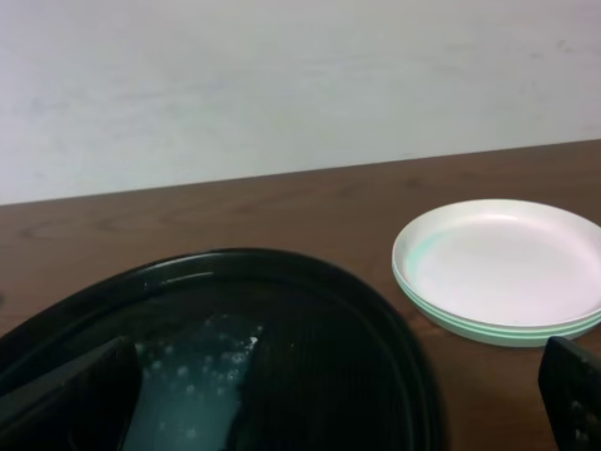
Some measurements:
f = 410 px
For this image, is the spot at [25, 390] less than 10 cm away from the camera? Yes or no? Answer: Yes.
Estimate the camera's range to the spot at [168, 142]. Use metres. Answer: Roughly 0.605 m.
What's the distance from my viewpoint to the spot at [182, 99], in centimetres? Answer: Roughly 57.2 cm.
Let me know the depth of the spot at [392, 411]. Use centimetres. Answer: Roughly 25.2 cm.
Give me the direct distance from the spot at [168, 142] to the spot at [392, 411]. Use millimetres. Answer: Roughly 493 mm.
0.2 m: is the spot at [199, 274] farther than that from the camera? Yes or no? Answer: Yes.
